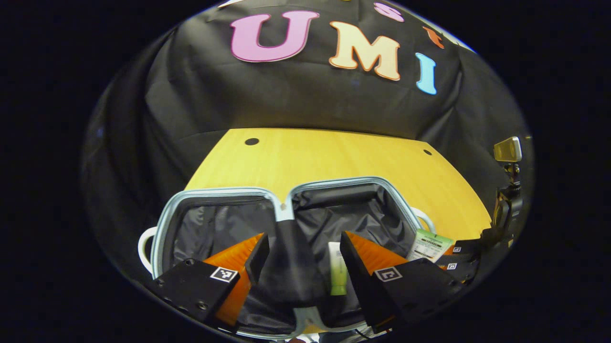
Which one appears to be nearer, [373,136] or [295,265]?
[295,265]

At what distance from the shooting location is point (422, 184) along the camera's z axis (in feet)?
1.402

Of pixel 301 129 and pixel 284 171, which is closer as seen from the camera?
pixel 284 171

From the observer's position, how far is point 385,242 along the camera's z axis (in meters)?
0.247

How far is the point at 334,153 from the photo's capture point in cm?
51.8

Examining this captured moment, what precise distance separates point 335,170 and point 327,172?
1.16 inches

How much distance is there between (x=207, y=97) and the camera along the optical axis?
437mm

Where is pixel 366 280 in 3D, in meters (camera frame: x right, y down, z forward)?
(0.036, 0.071, 0.064)

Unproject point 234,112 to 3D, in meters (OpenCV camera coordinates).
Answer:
(-0.289, -0.286, 0.528)

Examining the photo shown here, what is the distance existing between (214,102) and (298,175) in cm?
47.8

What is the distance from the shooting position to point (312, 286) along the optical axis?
144mm

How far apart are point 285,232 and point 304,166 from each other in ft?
0.881

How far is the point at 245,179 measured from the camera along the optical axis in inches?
14.80

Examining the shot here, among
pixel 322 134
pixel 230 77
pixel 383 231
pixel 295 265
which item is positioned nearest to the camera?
pixel 295 265

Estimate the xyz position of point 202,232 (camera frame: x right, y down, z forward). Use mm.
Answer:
(-186, 120, 213)

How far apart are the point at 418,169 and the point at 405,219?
39.5 cm

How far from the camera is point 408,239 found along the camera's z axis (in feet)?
0.716

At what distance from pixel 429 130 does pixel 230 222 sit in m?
1.125

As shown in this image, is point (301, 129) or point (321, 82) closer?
point (321, 82)

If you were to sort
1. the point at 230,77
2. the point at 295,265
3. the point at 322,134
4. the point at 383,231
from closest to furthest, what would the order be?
the point at 295,265 → the point at 383,231 → the point at 230,77 → the point at 322,134

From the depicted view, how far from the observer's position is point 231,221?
0.771 feet

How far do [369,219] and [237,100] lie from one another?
62.4cm

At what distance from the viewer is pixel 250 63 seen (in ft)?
1.240
